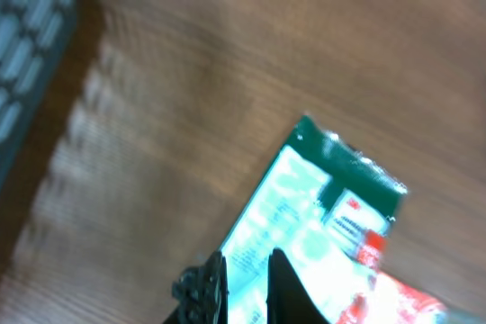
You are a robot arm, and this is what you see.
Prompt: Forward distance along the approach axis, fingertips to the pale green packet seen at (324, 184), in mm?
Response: 166 mm

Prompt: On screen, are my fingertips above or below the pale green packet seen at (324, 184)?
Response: Below

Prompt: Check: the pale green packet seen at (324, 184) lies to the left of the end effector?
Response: No

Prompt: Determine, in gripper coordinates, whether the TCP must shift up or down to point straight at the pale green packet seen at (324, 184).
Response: Down

